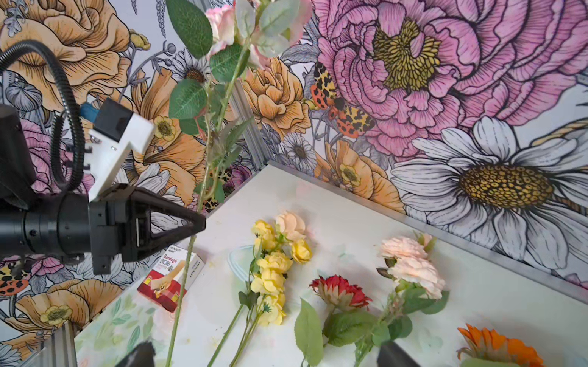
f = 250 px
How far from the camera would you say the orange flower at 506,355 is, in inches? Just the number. 12.3
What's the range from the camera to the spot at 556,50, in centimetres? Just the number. 29.8
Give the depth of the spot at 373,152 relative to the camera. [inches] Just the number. 21.0
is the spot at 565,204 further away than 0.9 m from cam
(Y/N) N.
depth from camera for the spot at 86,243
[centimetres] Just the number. 21.8
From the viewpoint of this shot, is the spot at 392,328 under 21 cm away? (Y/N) N.
